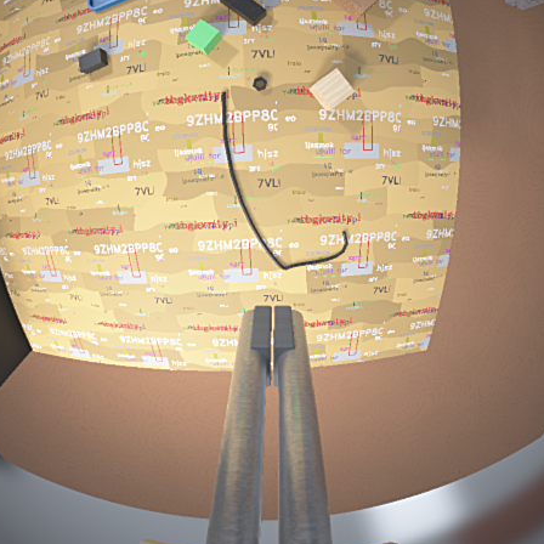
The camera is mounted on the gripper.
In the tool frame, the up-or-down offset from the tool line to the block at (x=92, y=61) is 8 inches up.
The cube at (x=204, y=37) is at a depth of 11 inches.
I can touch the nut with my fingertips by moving 1 inch left, 6 inches up and 10 inches forward.
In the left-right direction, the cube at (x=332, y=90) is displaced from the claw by 3 inches right.
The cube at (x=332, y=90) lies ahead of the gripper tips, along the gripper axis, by 9 inches.
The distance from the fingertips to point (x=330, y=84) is 11 inches.
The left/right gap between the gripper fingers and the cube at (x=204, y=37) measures 3 inches left.
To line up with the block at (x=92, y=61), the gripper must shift left.
